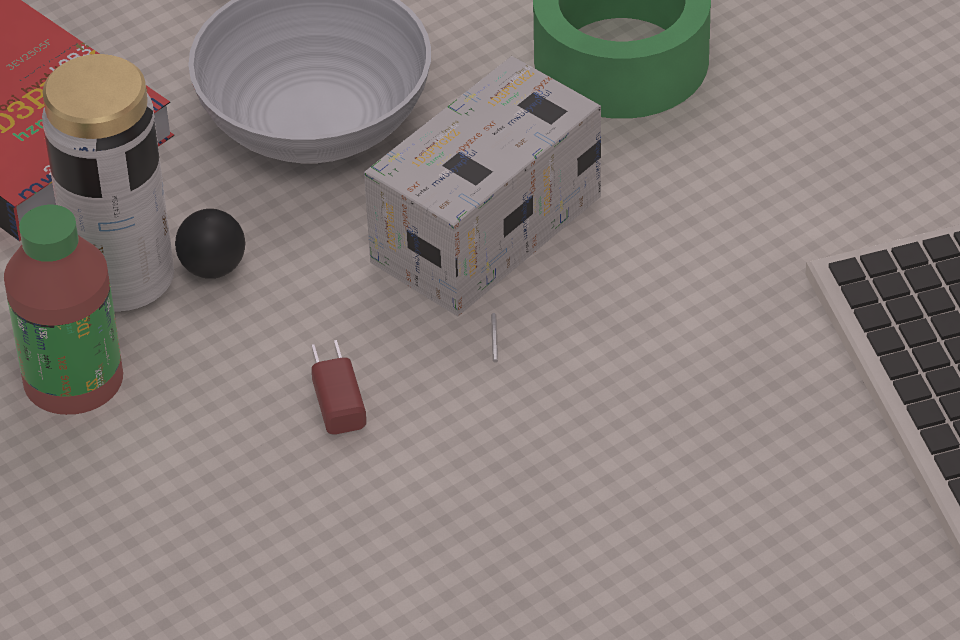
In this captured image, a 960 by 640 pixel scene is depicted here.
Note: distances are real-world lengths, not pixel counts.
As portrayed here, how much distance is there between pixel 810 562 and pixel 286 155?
1.323 ft

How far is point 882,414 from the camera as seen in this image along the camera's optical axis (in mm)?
1811

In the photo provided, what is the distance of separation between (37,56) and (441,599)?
1.539 feet

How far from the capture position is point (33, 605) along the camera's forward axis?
173.9 centimetres

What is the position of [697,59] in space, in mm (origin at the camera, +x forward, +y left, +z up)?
(1983, -130, 155)

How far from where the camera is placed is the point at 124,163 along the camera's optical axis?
5.903 ft

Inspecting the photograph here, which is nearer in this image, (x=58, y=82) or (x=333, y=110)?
(x=58, y=82)

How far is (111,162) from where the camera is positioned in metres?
1.795

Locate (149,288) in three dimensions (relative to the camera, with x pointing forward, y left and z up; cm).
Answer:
(187.3, 18.6, 1.8)

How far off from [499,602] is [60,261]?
295mm

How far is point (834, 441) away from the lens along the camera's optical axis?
5.917 ft

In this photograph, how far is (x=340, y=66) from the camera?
2013mm

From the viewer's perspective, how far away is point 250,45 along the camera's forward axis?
2.005 m

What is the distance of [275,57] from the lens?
201.1 centimetres

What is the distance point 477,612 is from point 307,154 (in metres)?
0.328

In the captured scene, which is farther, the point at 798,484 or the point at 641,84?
the point at 641,84
